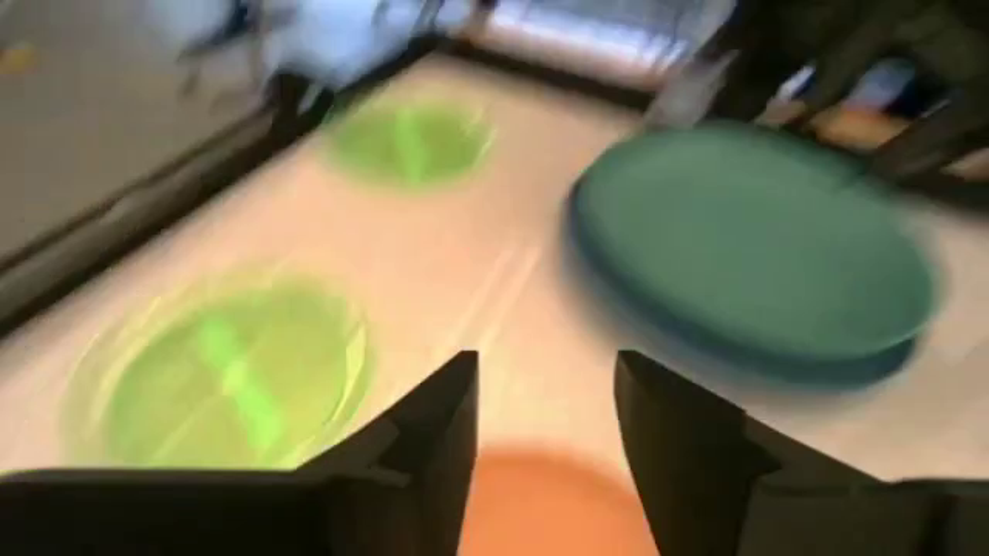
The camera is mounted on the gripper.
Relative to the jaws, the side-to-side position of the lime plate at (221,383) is 6 in left.
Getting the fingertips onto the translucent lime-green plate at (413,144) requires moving 3 in left, 1 in up and 14 in forward.
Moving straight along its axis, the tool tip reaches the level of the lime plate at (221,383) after 6 in.
